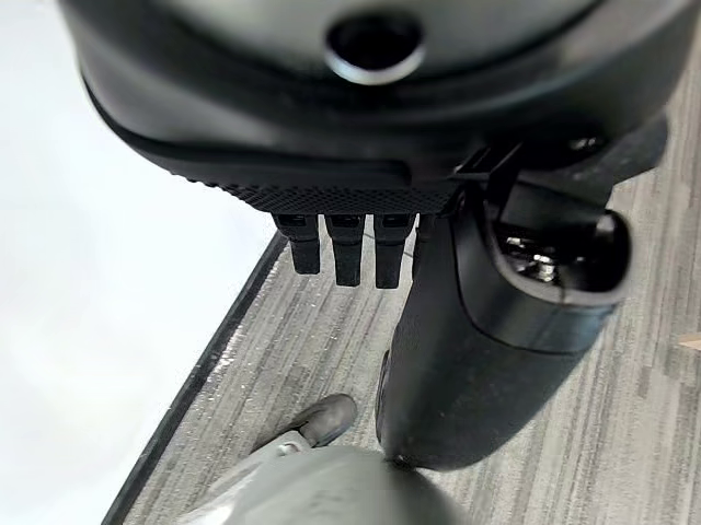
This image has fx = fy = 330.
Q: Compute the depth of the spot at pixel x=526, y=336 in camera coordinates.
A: 50 millimeters
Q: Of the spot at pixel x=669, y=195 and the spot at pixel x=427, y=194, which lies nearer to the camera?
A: the spot at pixel x=427, y=194
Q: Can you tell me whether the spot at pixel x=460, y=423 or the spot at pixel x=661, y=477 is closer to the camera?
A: the spot at pixel x=460, y=423
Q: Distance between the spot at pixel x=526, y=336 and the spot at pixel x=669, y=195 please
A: 1158 millimeters
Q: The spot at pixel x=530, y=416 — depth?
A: 68 millimeters
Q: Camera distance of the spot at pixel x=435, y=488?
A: 125 millimeters
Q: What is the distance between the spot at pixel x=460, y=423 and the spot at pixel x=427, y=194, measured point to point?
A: 47 millimeters
